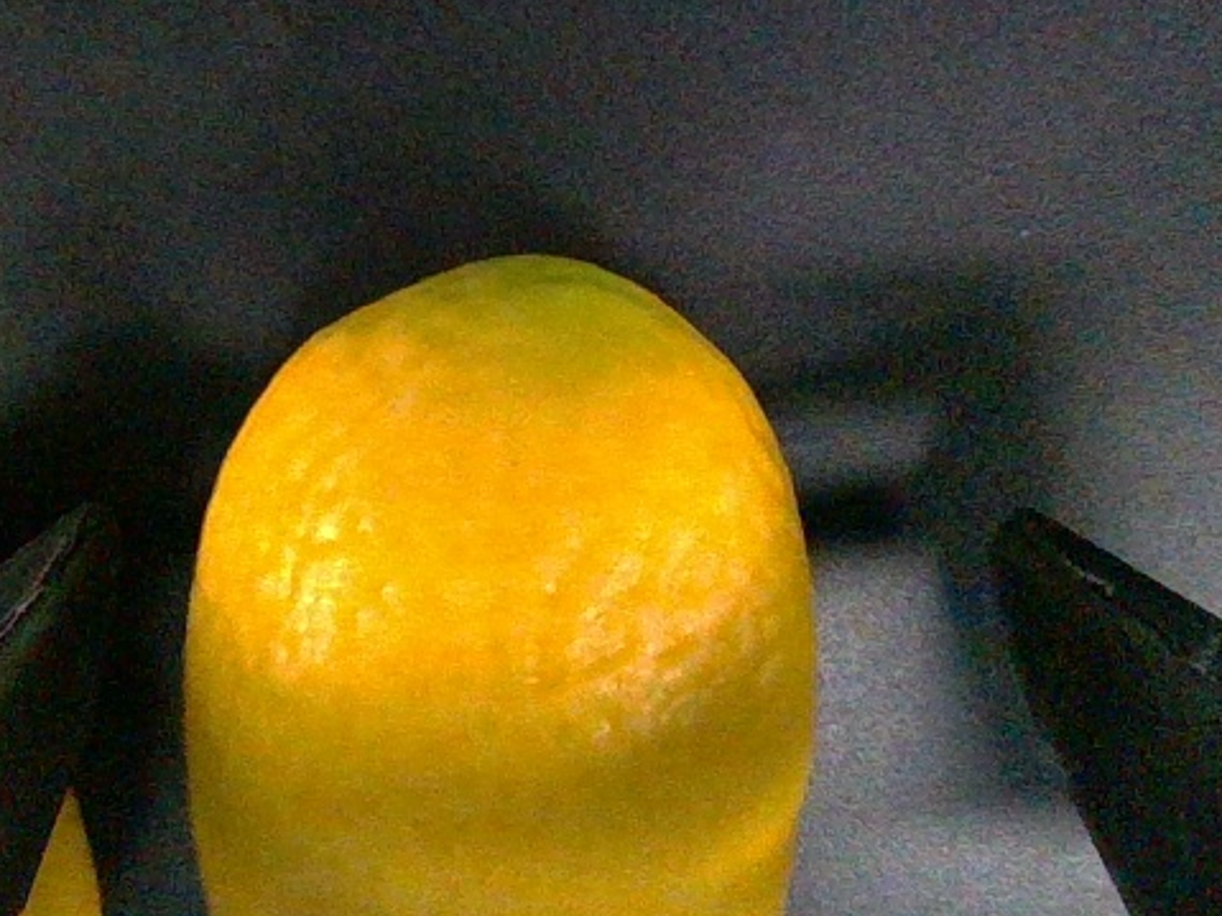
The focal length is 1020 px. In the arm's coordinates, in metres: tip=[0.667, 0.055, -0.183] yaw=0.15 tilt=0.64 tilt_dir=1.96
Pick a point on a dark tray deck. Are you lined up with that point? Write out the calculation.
Dark tray deck: at (414, 1)
Going straight down, the gripper lands at: (544, 546)
Gap right in the picture ~ -0.017 m
Gap up in the picture ~ 0.061 m
Picture right, in the arm's axes = (cos(yaw), sin(yaw)) = (cos(0.15), sin(0.15)) = (0.989, 0.149)
Picture up, in the arm's axes = (-sin(yaw), cos(yaw)) = (-0.149, 0.989)
Move = gap right * picture right + gap up * picture up = -0.017 * (0.989, 0.149) + 0.061 * (-0.149, 0.989) = (-0.026, 0.058) m
Target = tip + move = (0.667, 0.055) + (-0.026, 0.058) = (0.641, 0.113) m
Distance to move = sqrt((-0.026)**2 + 0.058**2) = 0.064 m
Lined up (within 0.02 m)? 0.064 >= 0.02, so no
